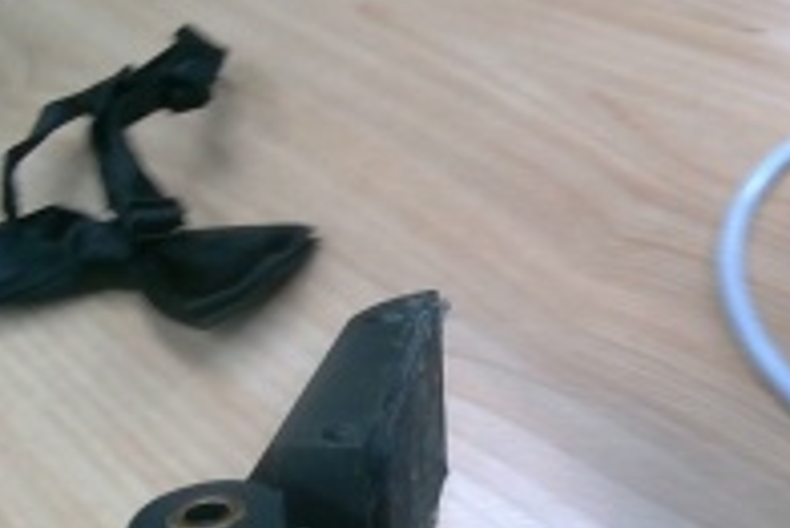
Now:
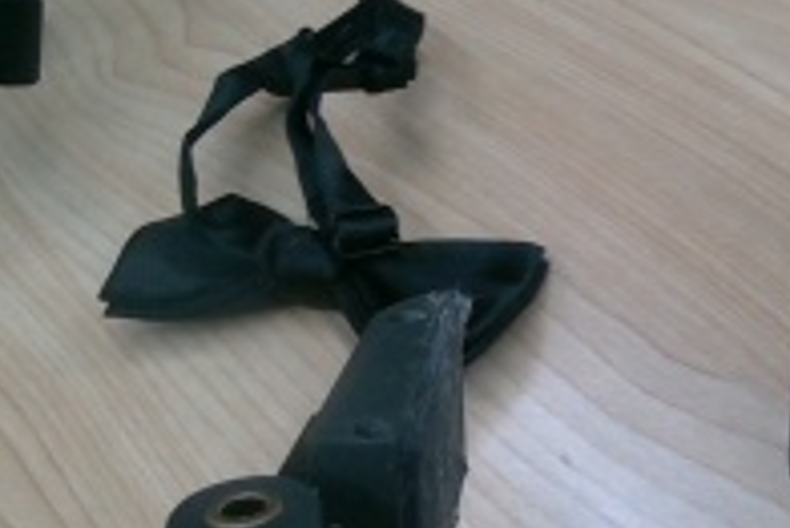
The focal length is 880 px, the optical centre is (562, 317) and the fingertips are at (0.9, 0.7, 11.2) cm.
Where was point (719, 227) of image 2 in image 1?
[462, 204]
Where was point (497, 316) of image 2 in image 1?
[258, 280]
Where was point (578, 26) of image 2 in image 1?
[369, 56]
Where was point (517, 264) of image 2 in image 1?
[286, 241]
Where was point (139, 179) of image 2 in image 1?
out of view
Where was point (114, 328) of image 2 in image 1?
out of view
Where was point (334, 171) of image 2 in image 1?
[129, 172]
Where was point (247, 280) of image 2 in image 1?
[56, 266]
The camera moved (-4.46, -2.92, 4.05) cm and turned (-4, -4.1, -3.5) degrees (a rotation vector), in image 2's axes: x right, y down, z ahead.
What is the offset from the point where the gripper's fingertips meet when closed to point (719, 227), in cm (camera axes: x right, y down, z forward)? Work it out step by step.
Match in image 1: (462, 204)
Lens distortion: small
Corrected for the turn = (462, 204) rotated by (4, 4.1, 3.5) degrees = (534, 138)
Shift in x = 534 - 719 = -185 px
Pixels from centre = 534 - 562 = -28 px
Depth = (focal length · move right - pixels from centre · move ahead) / shift = (880 · (-4.46) - (-28) · 4.05) / (-185) = (-3924.8 - (-113.4)) / (-185) = -3811.4 / (-185) = 20.6 cm
Right of the camera = (x - centre x) · depth / focal length = (719 - 562) · 20.6 / 880 = 3.7 cm
Down from the camera = (y - centre y) · depth / focal length = (227 - 317) · 20.6 / 880 = -2.1 cm
Offset = (right, down, depth) - fingertips = (3.7, -2.1, 20.6) - (0.9, 0.7, 11.2) = (2.8, -2.8, 9.4) cm
Between the fingers? no
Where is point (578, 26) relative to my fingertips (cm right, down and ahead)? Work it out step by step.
Match in image 1: (369, 56)
Lens distortion: small
Corrected for the turn = (369, 56) rotated by (4, 4.1, 3.5) degrees = (449, -18)
Shift in x = 449 - 578 = -129 px
Pixels from centre = 449 - 562 = -113 px
Depth = (focal length · move right - pixels from centre · move ahead) / shift = (880 · (-4.46) - (-113) · 4.05) / (-129) = (-3924.8 - (-457.65)) / (-129) = -3467.15 / (-129) = 26.9 cm
Right of the camera = (x - centre x) · depth / focal length = (578 - 562) · 26.9 / 880 = 0.5 cm
Down from the camera = (y - centre y) · depth / focal length = (26 - 317) · 26.9 / 880 = -8.9 cm
Offset = (right, down, depth) - fingertips = (0.5, -8.9, 26.9) - (0.9, 0.7, 11.2) = (-0.4, -9.6, 15.7) cm
Between the fingers? no
